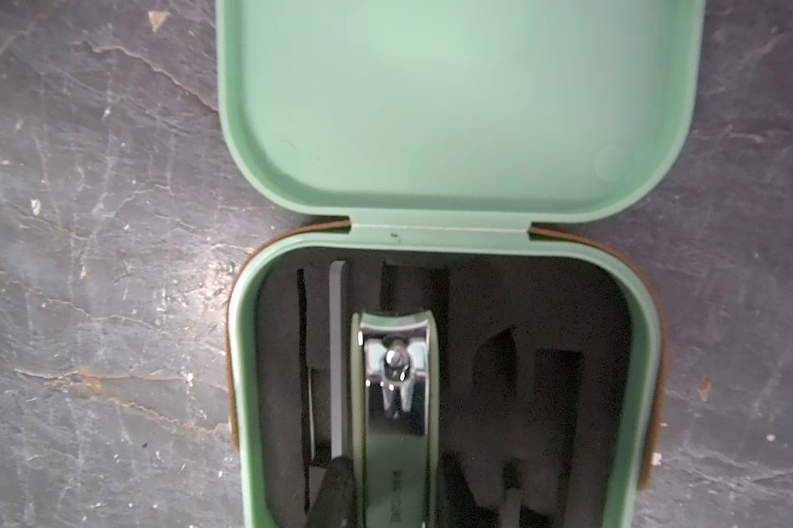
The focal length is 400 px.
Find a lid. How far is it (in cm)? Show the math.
Location: (456, 66)
Endpoints: (220, 73), (696, 73)
Span in pixels = 696 - 220 = 476 px
True span ≈ 12.2 cm
Distance = focal length × true span / span in pixels = 400 × 12.2 / 476 = 10.3 cm
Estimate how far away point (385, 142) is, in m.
0.107
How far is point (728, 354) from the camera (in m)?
0.113
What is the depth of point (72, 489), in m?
0.146
